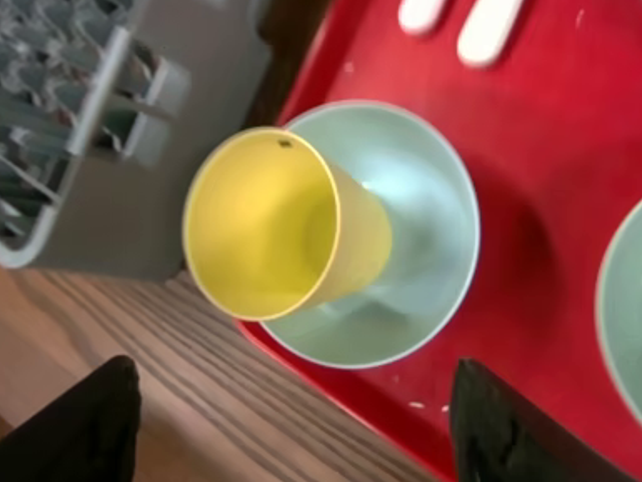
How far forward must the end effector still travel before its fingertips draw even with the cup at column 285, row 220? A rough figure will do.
approx. 0.17 m
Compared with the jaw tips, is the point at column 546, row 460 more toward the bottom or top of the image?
bottom
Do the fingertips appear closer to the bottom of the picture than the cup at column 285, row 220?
yes
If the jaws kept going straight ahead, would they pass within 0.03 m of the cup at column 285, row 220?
no
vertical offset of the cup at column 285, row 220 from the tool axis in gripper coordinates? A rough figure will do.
down: 0.06 m
